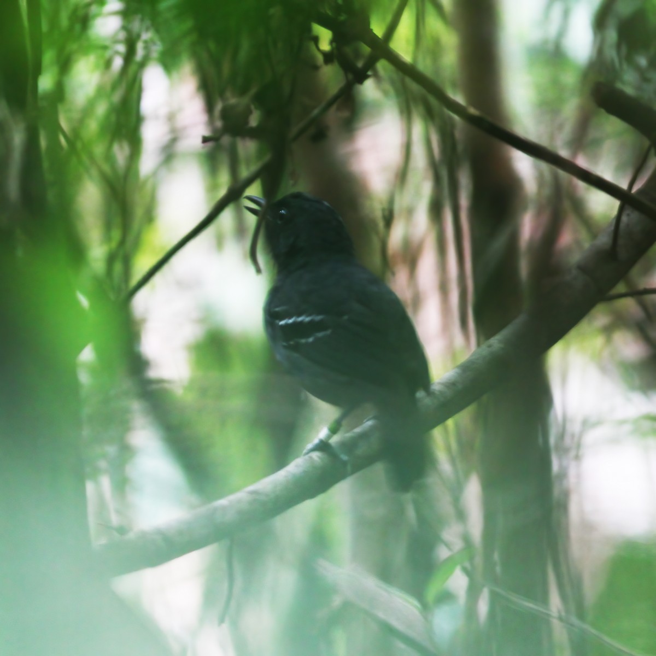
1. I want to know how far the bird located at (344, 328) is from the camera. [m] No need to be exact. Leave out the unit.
0.42
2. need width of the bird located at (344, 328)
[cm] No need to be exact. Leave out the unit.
5
